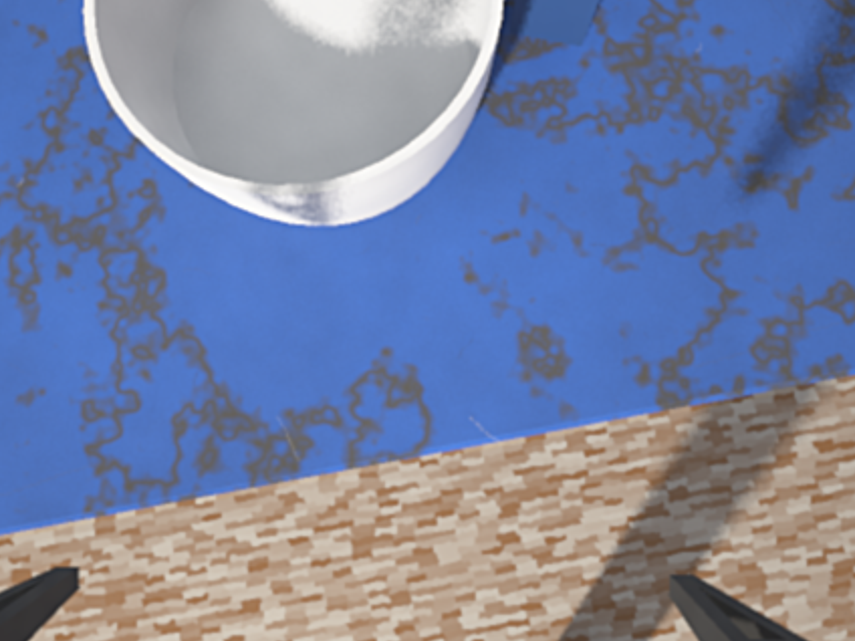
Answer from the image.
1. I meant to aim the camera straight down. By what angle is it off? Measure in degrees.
6 degrees
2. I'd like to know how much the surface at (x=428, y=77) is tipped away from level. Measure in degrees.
0 degrees
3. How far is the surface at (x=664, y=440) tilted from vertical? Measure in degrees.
90 degrees
